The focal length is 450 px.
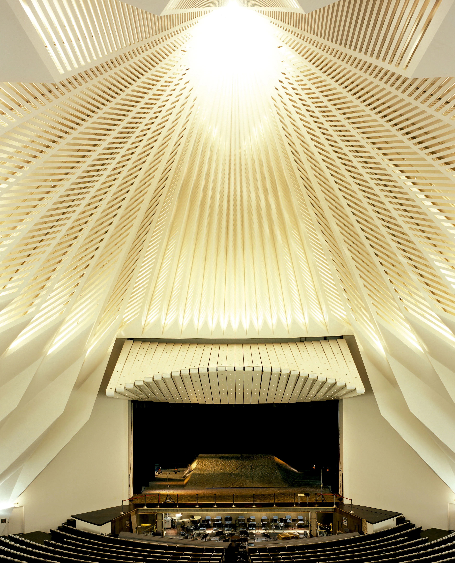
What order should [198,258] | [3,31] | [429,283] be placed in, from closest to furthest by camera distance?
[3,31] < [429,283] < [198,258]

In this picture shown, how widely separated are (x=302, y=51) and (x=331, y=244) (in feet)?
18.5

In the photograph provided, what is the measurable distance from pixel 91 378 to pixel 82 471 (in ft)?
11.7

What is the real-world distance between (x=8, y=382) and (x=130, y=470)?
8.08 meters

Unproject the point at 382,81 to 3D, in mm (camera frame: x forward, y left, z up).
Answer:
(7908, -2757, 3558)

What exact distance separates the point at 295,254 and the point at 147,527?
38.4 feet

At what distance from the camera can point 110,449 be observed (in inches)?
656

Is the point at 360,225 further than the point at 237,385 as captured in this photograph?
No

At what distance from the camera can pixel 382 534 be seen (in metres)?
13.7

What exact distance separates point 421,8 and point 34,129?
6.14 m

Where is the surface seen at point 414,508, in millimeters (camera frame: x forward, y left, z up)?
(15370, -6373, -7745)

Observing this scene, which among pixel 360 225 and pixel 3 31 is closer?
pixel 3 31

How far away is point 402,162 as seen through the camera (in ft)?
29.9

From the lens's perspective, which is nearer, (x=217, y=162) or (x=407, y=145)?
(x=407, y=145)

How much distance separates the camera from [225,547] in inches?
532

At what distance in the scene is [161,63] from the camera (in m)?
8.75

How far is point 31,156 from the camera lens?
807 centimetres

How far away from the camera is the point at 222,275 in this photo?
15061mm

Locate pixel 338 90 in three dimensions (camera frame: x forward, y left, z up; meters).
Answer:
(8.80, -2.20, 3.78)

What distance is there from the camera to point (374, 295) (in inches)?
504

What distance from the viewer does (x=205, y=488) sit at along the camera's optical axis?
1846 centimetres

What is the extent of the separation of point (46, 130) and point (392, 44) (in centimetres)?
572

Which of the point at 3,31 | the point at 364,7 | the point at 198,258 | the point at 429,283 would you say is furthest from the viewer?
the point at 198,258
